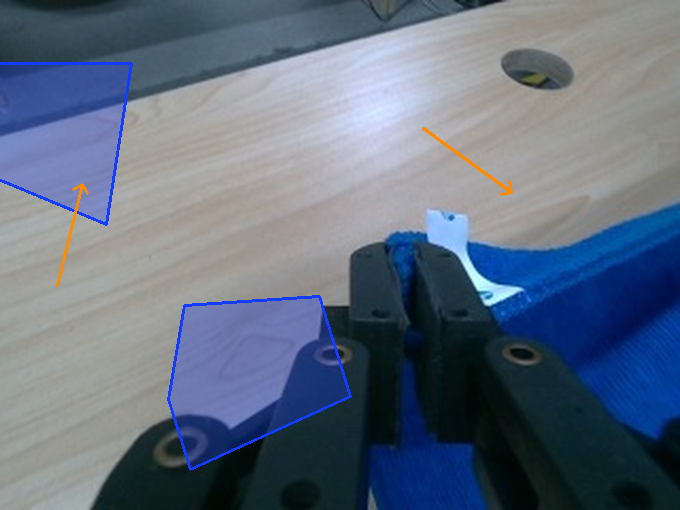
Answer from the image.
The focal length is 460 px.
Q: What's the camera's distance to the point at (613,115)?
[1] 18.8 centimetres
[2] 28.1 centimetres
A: [2]
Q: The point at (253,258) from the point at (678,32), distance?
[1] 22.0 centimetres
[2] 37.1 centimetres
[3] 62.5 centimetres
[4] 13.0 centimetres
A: [2]
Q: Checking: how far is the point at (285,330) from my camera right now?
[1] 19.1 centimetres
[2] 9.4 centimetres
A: [1]
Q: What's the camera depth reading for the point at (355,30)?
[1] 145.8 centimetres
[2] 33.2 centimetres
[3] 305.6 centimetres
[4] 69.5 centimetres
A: [1]
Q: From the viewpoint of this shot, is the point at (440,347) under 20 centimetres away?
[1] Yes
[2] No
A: [1]
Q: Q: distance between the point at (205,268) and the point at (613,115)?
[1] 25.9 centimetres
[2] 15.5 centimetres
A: [1]
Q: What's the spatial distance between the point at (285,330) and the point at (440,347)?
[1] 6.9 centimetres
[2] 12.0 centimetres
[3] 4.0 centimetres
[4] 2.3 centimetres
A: [2]
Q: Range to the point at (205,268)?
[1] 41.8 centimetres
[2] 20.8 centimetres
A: [2]
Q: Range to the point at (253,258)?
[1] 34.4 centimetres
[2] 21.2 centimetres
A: [2]
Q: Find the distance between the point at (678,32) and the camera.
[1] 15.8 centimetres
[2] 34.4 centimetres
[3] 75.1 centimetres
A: [2]
